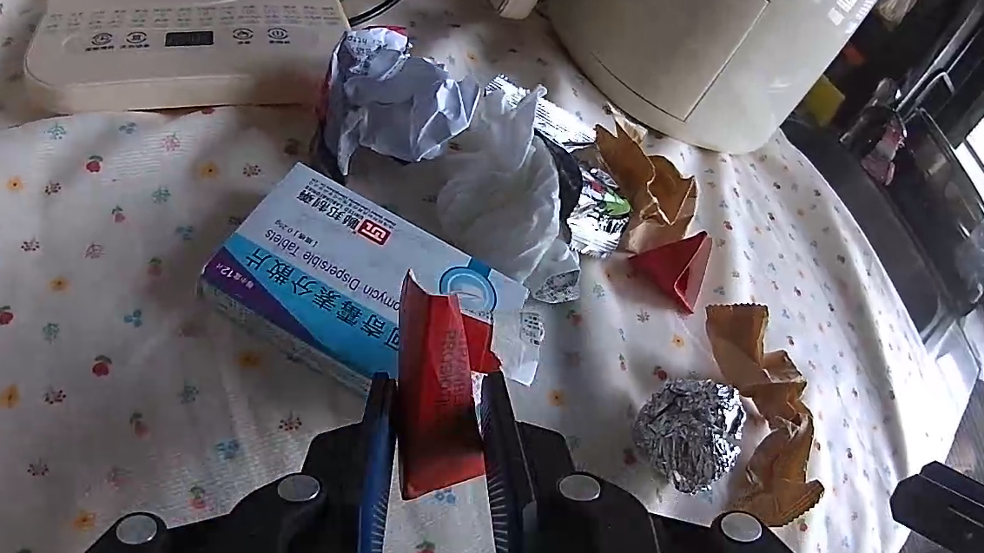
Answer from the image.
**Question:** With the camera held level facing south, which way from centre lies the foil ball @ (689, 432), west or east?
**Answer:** west

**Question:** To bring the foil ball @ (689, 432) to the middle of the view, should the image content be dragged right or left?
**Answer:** left

